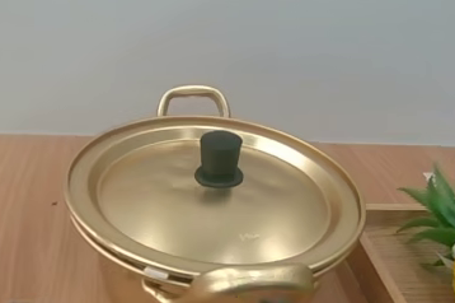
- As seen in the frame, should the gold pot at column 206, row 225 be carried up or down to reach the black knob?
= up
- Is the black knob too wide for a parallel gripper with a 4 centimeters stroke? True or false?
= false
